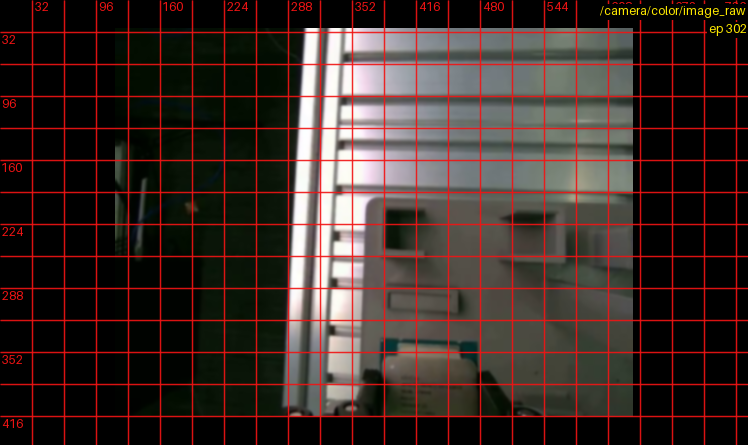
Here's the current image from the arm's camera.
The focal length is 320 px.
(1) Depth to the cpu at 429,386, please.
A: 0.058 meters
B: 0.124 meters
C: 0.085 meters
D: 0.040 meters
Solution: B: 0.124 meters
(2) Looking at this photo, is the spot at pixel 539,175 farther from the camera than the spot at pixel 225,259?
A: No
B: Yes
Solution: A: No
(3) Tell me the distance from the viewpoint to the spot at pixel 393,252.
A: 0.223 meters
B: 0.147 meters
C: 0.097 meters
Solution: A: 0.223 meters
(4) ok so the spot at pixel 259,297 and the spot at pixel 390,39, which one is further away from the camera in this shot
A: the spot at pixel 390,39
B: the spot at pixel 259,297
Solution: B: the spot at pixel 259,297
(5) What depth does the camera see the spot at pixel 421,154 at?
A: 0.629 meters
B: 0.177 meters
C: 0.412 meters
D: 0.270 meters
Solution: D: 0.270 meters
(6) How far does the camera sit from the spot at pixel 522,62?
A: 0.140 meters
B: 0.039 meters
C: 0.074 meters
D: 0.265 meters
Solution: D: 0.265 meters
